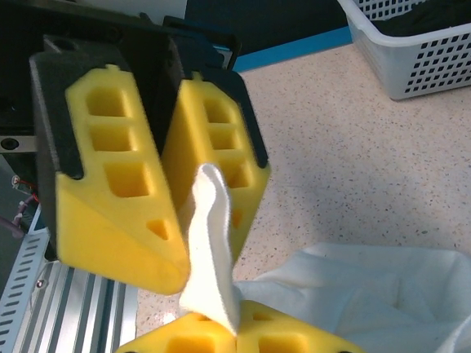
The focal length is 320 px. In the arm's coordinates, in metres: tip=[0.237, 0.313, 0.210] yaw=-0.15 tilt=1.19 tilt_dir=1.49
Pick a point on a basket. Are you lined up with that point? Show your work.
Basket: pixel (447, 59)
Where the gripper would land if it went straight down: (237, 317)
Offset right in the picture ≈ 0.231 m
Offset up in the picture ≈ 0.329 m
Picture right, in the arm's axes = (cos(yaw), sin(yaw)) = (cos(-0.15), sin(-0.15)) = (0.989, -0.149)
Picture up, in the arm's axes = (-sin(yaw), cos(yaw)) = (0.149, 0.989)
Move = offset right × picture right + offset up × picture up = 0.231 × (0.989, -0.149) + 0.329 × (0.149, 0.989) = (0.277, 0.291) m
New position = tip + move = (0.237, 0.313) + (0.277, 0.291) = (0.514, 0.604) m
Length of the move = √(0.277² + 0.291²) = 0.402 m
Lined up (within 0.02 m)? 0.402 ≥ 0.02, so no
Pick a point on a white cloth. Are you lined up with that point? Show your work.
White cloth: pixel (413, 306)
Where the gripper would land if it went straight down: (237, 317)
Offset right in the picture ≈ 0.107 m
Offset up in the picture ≈ 0.064 m
Picture right, in the arm's axes = (cos(yaw), sin(yaw)) = (cos(-0.15), sin(-0.15)) = (0.989, -0.149)
Picture up, in the arm's axes = (-sin(yaw), cos(yaw)) = (0.149, 0.989)
Move = offset right × picture right + offset up × picture up = 0.107 × (0.989, -0.149) + 0.064 × (0.149, 0.989) = (0.115, 0.047) m
New position = tip + move = (0.237, 0.313) + (0.115, 0.047) = (0.352, 0.360) m
Length of the move = √(0.115² + 0.047²) = 0.124 m
Lined up (within 0.02 m)? 0.124 ≥ 0.02, so no
